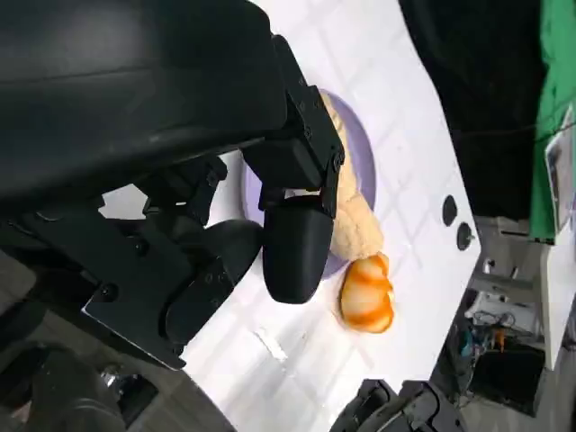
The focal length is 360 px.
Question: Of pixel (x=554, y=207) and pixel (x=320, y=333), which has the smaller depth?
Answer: pixel (x=320, y=333)

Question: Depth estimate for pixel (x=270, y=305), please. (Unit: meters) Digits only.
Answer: 0.365

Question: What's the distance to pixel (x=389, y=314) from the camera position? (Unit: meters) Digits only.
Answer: 0.447

